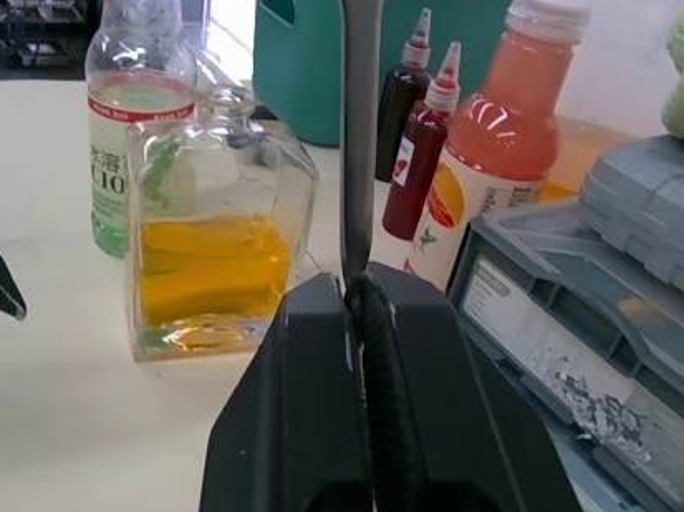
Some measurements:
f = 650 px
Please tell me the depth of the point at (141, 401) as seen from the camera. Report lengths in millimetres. 322 millimetres.
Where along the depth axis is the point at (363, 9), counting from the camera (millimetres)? 92 millimetres.
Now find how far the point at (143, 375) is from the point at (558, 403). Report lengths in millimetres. 207 millimetres.
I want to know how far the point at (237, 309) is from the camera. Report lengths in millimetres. 349 millimetres.
